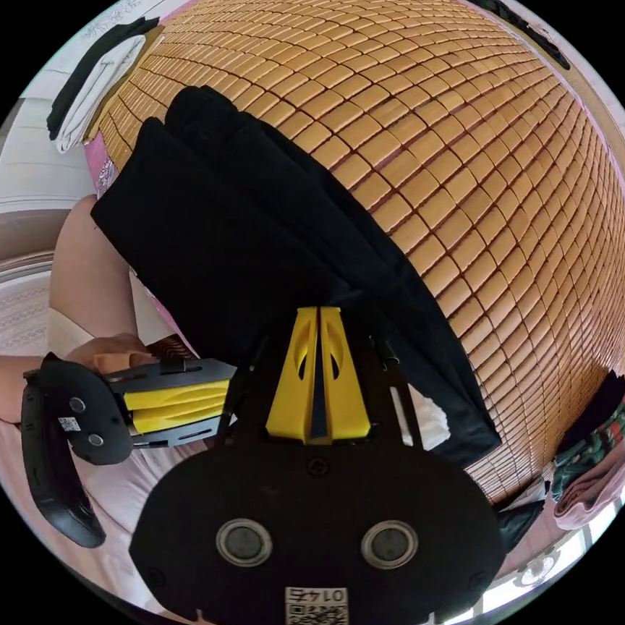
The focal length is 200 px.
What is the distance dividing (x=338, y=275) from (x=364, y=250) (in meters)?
0.025

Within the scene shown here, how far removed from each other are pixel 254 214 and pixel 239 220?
13 millimetres

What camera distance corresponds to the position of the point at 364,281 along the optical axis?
0.460 ft

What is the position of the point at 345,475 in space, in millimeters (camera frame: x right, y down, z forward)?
(8, 42, 42)

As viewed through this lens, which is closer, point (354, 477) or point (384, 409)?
point (354, 477)

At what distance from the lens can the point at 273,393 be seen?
70mm

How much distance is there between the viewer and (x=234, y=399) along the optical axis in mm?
70

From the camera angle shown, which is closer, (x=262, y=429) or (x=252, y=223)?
(x=262, y=429)

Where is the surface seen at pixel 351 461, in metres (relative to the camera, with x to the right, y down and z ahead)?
(0.010, 0.040, 0.045)

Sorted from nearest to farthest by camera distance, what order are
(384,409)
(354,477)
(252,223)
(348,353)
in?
1. (354,477)
2. (384,409)
3. (348,353)
4. (252,223)

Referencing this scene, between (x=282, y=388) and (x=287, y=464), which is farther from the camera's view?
(x=282, y=388)

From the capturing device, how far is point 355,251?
135 millimetres

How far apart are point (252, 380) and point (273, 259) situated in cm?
9.1

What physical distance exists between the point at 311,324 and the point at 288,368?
32 millimetres

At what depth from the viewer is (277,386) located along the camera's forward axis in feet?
0.239

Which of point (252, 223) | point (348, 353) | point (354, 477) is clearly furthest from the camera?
point (252, 223)

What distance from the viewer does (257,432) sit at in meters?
0.058

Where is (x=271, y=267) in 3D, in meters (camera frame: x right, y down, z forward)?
(-0.029, -0.032, 0.141)

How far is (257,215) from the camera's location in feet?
0.439

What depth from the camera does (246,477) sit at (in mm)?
41

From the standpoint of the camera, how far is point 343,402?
6.7 centimetres

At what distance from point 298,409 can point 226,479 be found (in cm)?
3.3
